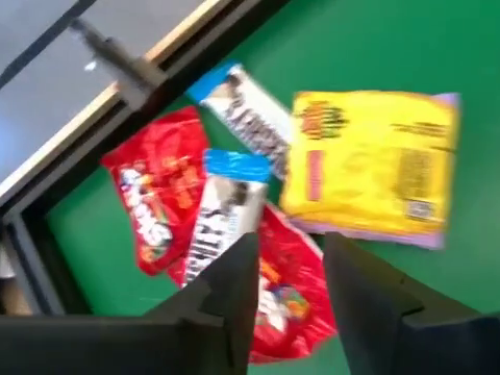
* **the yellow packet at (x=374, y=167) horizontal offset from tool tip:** 4.4 centimeters right
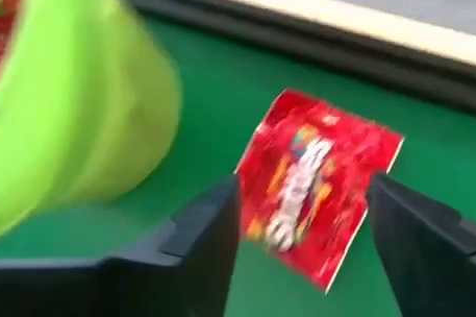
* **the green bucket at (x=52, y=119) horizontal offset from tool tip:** 7.8 centimeters left
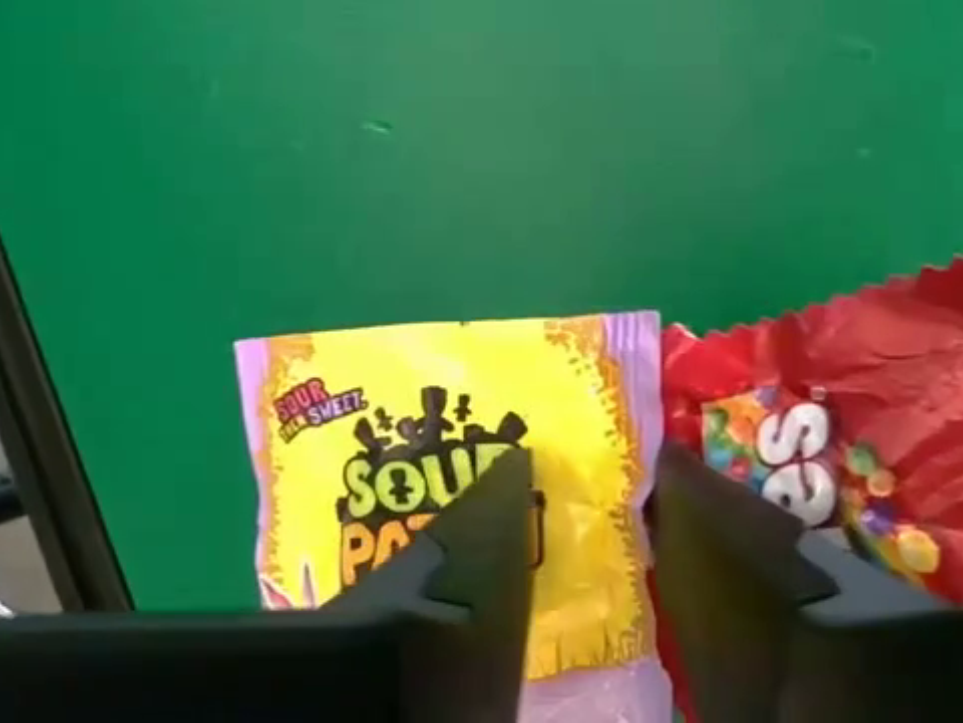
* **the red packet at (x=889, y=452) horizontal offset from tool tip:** 3.8 centimeters right
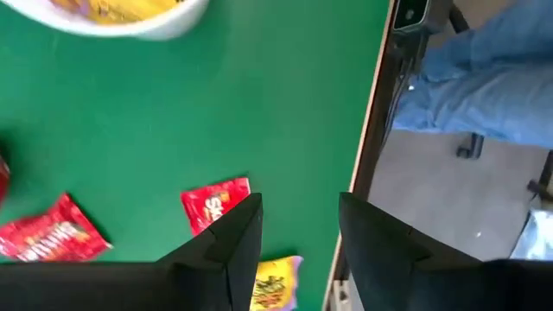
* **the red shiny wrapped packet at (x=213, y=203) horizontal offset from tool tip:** 7.9 centimeters left
